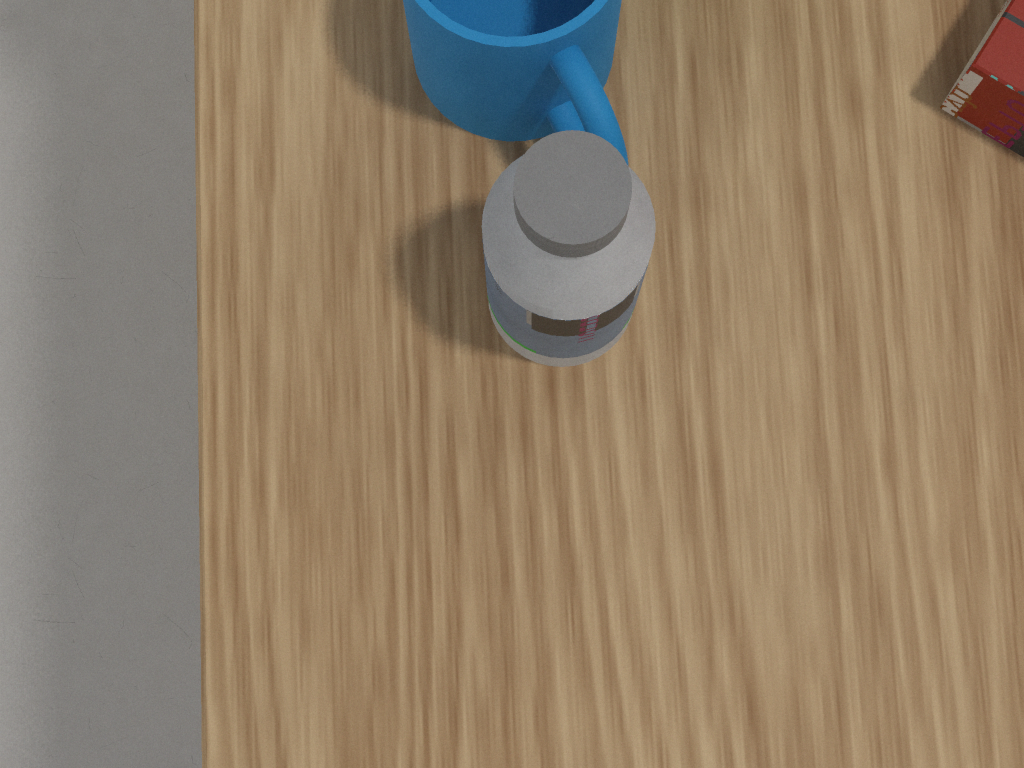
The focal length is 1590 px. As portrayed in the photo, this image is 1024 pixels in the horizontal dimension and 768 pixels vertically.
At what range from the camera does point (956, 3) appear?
0.534 meters

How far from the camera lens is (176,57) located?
1.334m

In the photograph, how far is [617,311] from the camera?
1.494ft

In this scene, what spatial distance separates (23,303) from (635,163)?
2.916 ft

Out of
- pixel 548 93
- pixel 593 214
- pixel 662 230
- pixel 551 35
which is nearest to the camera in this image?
pixel 593 214

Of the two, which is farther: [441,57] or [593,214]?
[441,57]

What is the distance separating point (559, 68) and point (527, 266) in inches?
2.73

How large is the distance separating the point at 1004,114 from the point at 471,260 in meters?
0.176

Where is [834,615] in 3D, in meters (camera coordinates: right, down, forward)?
(0.101, 0.073, 0.498)

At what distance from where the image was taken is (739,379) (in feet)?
1.678

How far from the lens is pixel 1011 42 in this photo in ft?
1.607

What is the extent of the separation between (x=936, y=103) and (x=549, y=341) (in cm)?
16.1

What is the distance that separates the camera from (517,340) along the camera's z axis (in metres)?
0.494

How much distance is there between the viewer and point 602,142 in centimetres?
40.4

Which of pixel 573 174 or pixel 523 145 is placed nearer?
pixel 573 174

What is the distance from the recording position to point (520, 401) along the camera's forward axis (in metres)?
0.511

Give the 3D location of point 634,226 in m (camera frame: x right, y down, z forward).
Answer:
(0.033, -0.042, 0.423)
